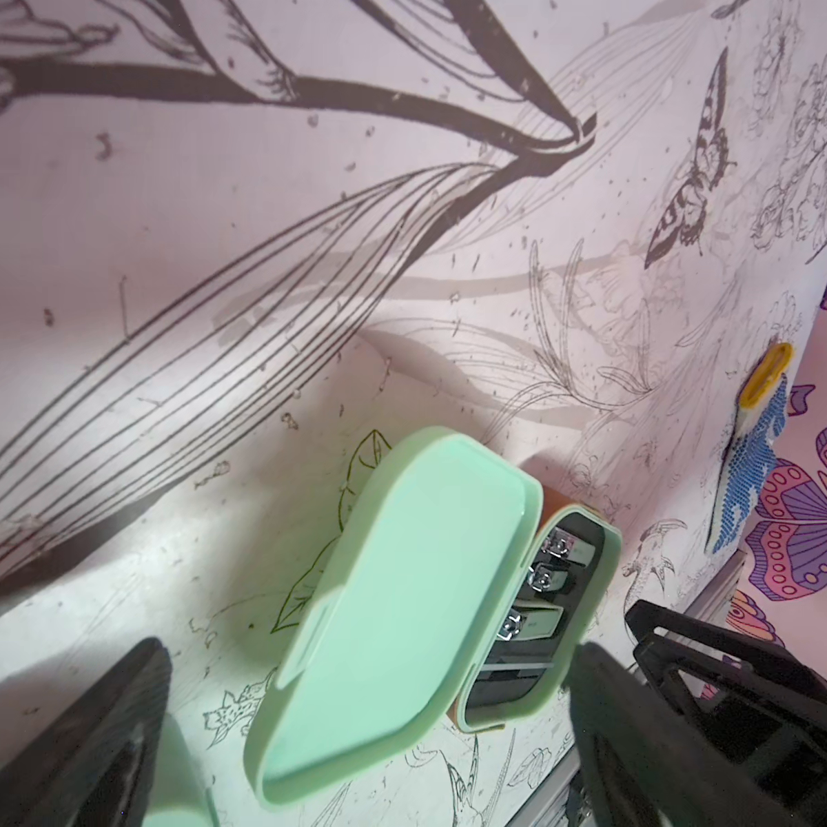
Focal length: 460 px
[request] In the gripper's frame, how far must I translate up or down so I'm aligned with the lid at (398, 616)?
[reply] 0.031 metres down.
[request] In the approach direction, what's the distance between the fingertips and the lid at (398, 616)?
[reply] About 0.039 metres.
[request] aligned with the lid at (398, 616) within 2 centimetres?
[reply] No.
